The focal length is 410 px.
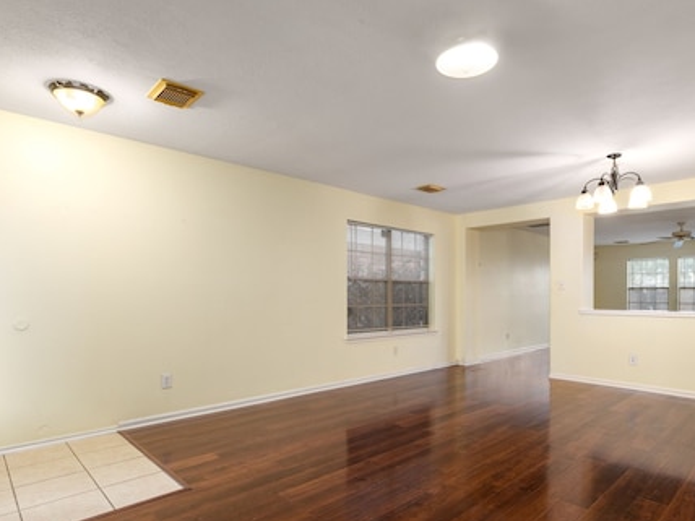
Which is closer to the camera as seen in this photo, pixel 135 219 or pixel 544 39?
pixel 544 39

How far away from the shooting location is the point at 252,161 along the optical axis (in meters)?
4.25

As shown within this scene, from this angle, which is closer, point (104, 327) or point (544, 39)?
point (544, 39)

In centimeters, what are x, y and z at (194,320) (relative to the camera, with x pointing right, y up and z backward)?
(-146, -59, -399)

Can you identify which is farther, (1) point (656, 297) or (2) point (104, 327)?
(1) point (656, 297)

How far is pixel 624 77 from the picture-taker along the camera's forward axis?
8.00 ft

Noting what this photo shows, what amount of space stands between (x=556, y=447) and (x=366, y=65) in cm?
296

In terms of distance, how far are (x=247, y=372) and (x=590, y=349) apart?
4319 millimetres

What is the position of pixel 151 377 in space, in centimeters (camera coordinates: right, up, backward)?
(-175, -107, -372)

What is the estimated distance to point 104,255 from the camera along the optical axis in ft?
11.8

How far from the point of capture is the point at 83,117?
10.6 feet

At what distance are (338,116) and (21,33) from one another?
180cm

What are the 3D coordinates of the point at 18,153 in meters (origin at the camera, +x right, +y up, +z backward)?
(-2.43, 0.78, -3.28)

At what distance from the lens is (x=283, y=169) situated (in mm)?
4492

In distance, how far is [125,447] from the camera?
3.15m

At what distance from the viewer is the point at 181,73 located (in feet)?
8.60

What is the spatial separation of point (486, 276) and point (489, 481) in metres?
5.00

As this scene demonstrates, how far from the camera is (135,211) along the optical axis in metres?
3.77

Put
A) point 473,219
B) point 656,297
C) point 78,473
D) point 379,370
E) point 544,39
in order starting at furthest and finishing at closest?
point 656,297 → point 473,219 → point 379,370 → point 78,473 → point 544,39

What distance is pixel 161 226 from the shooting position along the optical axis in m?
3.89

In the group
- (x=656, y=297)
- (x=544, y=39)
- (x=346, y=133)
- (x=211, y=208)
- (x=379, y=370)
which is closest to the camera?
(x=544, y=39)

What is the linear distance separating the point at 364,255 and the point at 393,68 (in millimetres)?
3323

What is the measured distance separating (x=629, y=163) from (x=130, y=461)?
16.5 ft
